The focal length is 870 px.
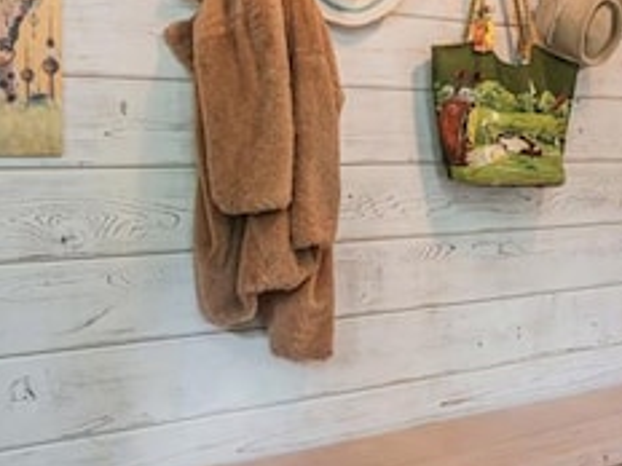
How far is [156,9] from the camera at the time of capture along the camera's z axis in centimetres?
183

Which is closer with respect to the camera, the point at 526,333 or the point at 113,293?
the point at 113,293

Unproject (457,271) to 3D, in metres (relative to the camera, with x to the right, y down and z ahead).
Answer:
(0.37, 0.10, 2.17)

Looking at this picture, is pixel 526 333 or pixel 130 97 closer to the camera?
pixel 130 97

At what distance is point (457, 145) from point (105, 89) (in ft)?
2.53

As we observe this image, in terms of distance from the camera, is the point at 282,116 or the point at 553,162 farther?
the point at 553,162

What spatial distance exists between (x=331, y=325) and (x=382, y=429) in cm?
42

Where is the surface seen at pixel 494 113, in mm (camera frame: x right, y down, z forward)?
(436, -282, 1999)

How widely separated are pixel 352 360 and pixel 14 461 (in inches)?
27.8

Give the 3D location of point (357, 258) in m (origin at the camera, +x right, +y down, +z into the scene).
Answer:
(0.12, 0.06, 2.06)

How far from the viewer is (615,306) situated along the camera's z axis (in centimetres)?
240

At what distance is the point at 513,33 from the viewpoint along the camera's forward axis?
2150 mm

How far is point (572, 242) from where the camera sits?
2.32m

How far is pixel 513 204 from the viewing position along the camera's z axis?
7.30ft

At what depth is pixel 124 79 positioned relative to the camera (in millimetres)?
1817

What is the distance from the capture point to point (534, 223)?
7.42ft

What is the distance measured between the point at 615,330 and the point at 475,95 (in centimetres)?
88

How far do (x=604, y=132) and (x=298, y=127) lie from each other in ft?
3.41

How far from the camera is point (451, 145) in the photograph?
6.58ft

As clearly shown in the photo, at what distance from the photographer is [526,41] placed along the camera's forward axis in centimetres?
212

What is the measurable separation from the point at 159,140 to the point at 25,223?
0.96 feet
